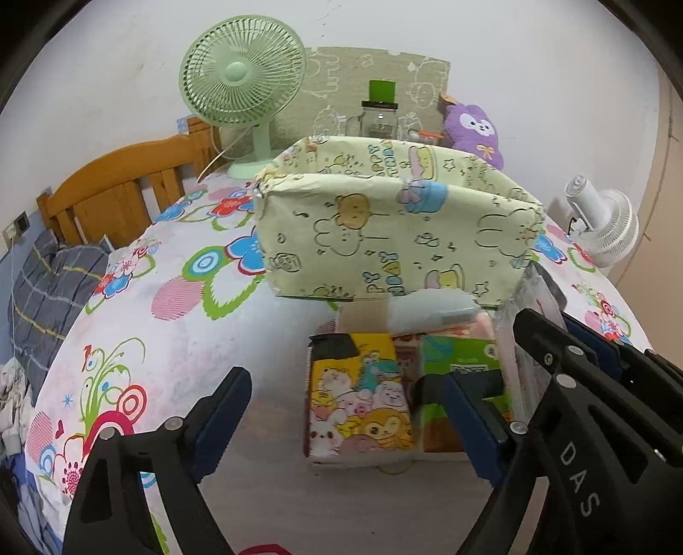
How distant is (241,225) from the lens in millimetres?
300

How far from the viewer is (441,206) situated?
0.463ft

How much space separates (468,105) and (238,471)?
76.7 cm

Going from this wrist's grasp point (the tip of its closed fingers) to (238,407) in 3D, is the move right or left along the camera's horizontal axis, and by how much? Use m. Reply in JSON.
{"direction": "left", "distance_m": 0.040}

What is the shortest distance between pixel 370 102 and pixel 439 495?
1.806 ft

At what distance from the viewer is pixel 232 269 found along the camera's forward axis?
0.235m

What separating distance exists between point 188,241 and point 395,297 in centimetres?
25.6

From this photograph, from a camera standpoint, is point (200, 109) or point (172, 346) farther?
point (200, 109)

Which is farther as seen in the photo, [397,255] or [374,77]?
[374,77]

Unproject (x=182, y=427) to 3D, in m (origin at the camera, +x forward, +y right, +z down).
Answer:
(0.062, -0.049, 0.039)

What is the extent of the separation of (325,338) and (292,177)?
0.094 meters

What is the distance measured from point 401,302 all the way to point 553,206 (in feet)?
2.918

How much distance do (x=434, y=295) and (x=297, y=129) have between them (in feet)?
1.885

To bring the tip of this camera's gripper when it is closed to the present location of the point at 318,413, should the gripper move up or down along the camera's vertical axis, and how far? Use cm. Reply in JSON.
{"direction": "down", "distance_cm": 2.1}

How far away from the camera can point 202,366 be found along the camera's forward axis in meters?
0.159

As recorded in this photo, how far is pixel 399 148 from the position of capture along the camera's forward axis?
0.809ft

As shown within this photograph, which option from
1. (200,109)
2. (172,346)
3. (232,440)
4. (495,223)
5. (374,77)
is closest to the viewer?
(232,440)

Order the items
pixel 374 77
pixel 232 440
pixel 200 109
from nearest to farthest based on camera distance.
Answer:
1. pixel 232 440
2. pixel 200 109
3. pixel 374 77

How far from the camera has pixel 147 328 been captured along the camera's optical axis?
178 millimetres

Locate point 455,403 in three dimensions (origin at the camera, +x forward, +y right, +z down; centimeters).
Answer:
(9.0, 4.3, 4.1)

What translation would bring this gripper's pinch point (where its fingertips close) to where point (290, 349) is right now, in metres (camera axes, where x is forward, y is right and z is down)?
(0.042, -0.036, 0.000)

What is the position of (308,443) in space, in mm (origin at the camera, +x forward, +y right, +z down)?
(109, -17, 68)

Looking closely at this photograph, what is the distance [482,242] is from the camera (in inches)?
6.19

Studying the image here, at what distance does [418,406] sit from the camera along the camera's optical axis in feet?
0.419

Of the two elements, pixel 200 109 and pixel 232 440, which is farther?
pixel 200 109

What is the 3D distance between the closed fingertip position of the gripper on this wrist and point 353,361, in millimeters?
10

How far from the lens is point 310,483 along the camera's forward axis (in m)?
0.110
